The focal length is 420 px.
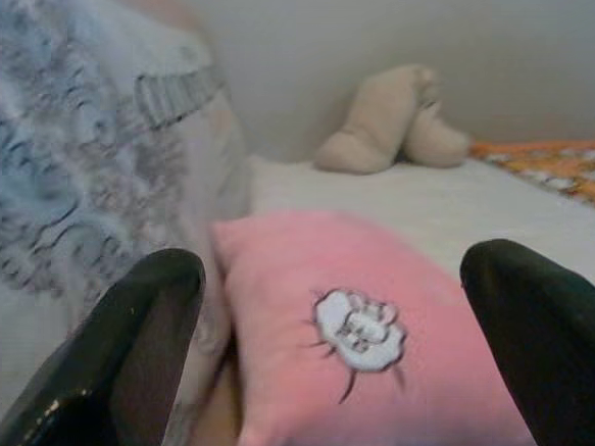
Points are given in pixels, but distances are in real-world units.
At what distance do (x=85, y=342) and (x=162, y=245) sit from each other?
30.1cm

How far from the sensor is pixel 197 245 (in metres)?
0.456

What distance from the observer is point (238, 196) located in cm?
75.7

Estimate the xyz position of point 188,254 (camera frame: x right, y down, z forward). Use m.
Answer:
(-0.026, 0.008, 0.098)

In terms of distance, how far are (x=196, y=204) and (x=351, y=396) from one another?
1.017 ft

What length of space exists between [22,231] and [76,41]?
0.205 m

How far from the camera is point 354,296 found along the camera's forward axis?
1.194 ft

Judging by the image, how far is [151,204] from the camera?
366 mm

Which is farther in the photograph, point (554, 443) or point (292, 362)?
point (292, 362)

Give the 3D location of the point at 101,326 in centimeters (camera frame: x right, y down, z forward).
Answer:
(-3.2, 1.7, 6.7)

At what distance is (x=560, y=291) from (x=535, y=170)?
1.297 meters

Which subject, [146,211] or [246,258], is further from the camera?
[246,258]

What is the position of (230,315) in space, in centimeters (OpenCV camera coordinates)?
(-7.4, 10.2, 45.6)

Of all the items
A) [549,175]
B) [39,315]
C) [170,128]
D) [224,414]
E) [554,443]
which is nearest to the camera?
[554,443]

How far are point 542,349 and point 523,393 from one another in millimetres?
13

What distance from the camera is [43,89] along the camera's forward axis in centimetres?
26.3

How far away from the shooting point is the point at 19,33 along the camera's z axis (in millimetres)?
259

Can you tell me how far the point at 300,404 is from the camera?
28.2 cm

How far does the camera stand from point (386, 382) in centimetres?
29.9

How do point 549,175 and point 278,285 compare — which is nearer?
point 278,285

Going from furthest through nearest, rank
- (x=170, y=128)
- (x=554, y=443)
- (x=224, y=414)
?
(x=170, y=128)
(x=224, y=414)
(x=554, y=443)

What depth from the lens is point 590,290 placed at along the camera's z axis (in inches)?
2.81

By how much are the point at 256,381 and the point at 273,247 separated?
174 millimetres
